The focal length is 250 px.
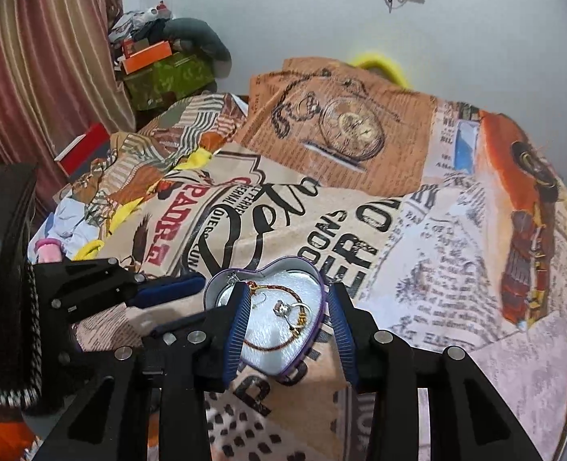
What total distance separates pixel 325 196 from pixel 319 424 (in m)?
0.273

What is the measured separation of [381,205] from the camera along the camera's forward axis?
0.266 metres

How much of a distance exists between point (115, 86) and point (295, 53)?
3.782ft

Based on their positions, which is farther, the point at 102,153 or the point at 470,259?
the point at 102,153

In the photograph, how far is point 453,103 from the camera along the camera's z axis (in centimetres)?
48.2

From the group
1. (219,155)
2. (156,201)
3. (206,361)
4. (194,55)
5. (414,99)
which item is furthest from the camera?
(194,55)

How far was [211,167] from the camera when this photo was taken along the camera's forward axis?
17.04 inches

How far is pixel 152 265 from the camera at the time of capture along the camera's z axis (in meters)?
0.239

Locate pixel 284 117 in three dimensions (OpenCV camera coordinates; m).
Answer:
(0.001, -0.204, 0.422)

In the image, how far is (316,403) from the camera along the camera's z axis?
151mm

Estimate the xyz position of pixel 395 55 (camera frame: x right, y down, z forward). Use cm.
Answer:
(52.7, -83.0, 87.6)

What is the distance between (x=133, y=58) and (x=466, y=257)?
1.551m

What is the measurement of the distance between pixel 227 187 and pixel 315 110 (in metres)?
0.236

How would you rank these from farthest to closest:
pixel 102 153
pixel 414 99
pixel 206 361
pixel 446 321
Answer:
pixel 102 153 > pixel 414 99 > pixel 446 321 > pixel 206 361

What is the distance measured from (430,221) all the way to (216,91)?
173.2 centimetres

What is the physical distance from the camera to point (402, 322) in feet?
0.623

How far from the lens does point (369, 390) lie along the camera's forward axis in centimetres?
6.5

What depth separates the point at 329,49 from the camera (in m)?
1.008

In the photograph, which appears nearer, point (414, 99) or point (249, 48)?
point (414, 99)

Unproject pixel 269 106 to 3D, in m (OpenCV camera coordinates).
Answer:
(-0.027, -0.232, 0.426)

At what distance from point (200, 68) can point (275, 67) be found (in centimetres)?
47.7

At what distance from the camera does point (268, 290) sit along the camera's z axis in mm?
207
